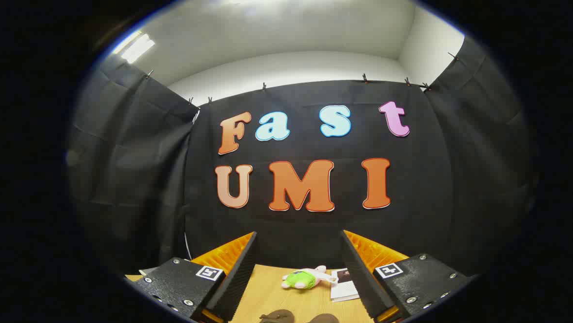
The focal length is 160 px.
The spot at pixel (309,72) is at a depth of 167.2 cm.
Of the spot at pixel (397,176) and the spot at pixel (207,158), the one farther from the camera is the spot at pixel (207,158).
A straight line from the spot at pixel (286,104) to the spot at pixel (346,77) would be 113.2 cm long.
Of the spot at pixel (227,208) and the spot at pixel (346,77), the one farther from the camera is the spot at pixel (346,77).
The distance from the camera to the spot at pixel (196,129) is 126.4 cm.
